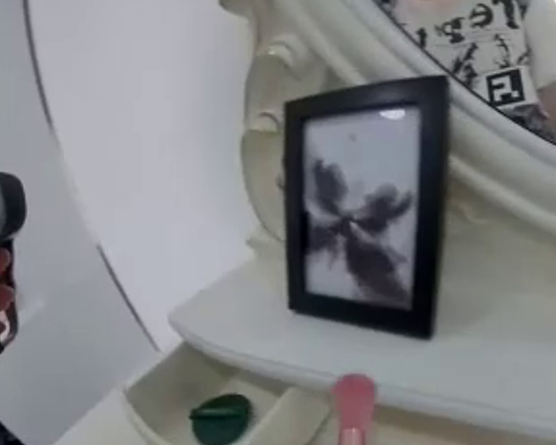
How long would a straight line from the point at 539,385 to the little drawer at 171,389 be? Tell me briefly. Around 0.293 meters.
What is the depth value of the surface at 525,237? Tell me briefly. 0.159 meters or so.
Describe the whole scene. A white vanity table with ornate carved trim and a mirror stands against a pale wall. A black picture frame with a dark flower image sits on its top, and below it are an open compartment with a dark green item inside and a pink brush. Part of a dark object is visible at the left edge.
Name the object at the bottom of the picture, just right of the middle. It is a pink brush, which looks like a makeup brush.
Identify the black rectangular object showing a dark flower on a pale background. A framed picture
